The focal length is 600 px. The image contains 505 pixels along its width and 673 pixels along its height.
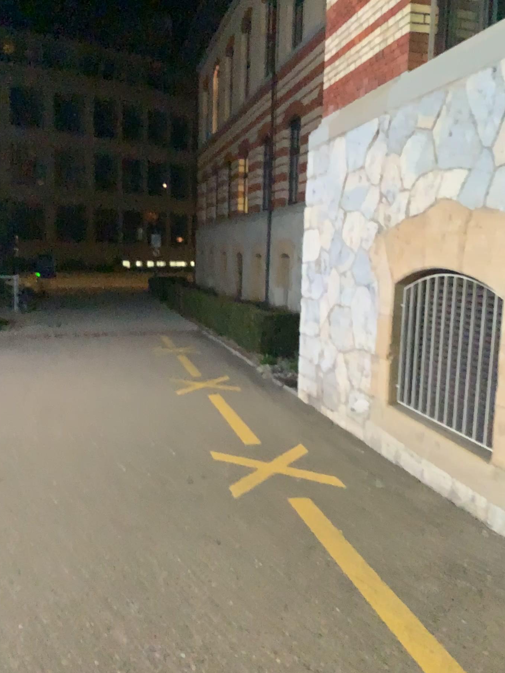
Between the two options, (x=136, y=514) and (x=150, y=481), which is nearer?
(x=136, y=514)

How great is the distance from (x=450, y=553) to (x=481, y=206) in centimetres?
197

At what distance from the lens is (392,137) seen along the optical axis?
4.57m

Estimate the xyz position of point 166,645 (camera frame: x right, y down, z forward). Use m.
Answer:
(-0.35, 1.25, 2.43)

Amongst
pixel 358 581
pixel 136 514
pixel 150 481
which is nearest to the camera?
pixel 358 581

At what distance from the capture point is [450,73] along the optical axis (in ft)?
12.5

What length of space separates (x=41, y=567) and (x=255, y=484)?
157cm

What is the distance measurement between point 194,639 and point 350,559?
0.99m

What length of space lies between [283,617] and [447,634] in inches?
27.0

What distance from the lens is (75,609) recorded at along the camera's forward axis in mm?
2690

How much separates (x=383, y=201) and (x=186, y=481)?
8.67 feet

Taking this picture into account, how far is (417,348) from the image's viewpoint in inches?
174

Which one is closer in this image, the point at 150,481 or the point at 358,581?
the point at 358,581

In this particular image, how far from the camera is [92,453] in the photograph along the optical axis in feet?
15.9

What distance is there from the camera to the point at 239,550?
3.24 m

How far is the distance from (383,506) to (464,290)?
4.93 ft

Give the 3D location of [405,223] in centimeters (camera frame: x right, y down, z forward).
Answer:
(114, -85, 442)

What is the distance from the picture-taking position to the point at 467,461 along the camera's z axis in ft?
12.3

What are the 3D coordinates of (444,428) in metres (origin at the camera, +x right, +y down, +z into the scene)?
(1.32, 0.63, 4.11)

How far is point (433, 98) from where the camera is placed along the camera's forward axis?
4.02m

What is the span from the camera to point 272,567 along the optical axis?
3.06 m

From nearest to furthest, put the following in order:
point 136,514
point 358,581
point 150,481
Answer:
point 358,581 < point 136,514 < point 150,481
